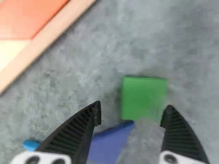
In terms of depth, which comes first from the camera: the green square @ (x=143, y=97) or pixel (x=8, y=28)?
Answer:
Pixel (x=8, y=28), by the look of it.
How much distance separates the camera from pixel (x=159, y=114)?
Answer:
Somewhere near 13.9 cm.
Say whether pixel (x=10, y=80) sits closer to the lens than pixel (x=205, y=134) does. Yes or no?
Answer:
Yes.
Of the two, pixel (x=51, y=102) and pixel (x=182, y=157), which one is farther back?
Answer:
The farther one is pixel (x=51, y=102).
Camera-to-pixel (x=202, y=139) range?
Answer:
It's roughly 16.2 cm from the lens.
